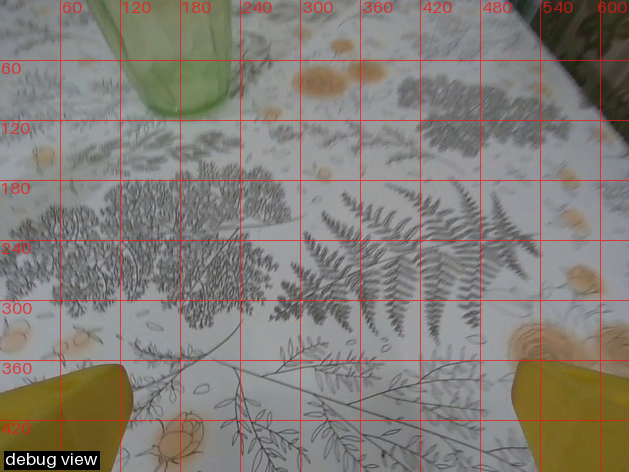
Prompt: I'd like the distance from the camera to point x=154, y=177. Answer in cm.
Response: roughly 23.4 cm

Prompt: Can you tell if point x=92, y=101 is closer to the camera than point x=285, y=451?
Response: no

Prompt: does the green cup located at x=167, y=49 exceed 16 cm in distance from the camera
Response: yes

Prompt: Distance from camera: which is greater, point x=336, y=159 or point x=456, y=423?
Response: point x=336, y=159

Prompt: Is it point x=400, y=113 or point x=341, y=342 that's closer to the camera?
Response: point x=341, y=342

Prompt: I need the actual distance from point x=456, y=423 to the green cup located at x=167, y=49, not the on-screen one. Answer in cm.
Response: roughly 24.1 cm

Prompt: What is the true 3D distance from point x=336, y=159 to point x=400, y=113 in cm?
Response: roughly 6.9 cm

